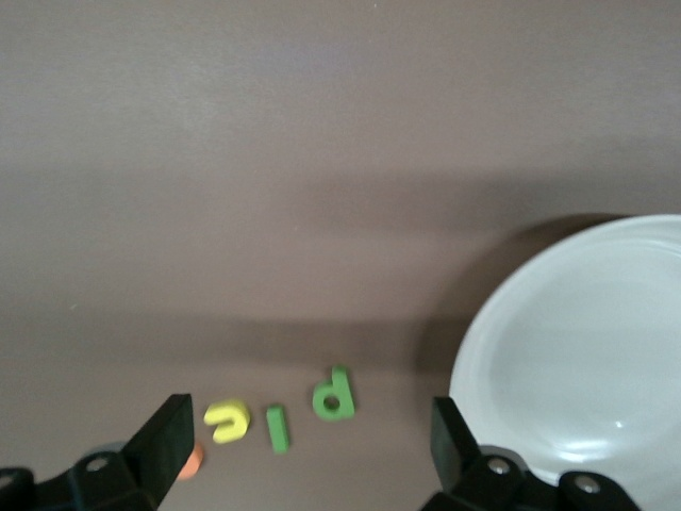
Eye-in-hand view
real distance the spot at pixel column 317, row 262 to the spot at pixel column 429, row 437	5.3 in
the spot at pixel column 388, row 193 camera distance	8.6 in
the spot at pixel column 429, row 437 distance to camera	10.3 in
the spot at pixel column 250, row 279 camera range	9.3 in
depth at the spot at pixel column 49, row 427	10.5 in
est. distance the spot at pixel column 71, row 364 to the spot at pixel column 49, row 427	2.1 in
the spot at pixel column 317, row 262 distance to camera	9.1 in
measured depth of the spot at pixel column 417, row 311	9.4 in
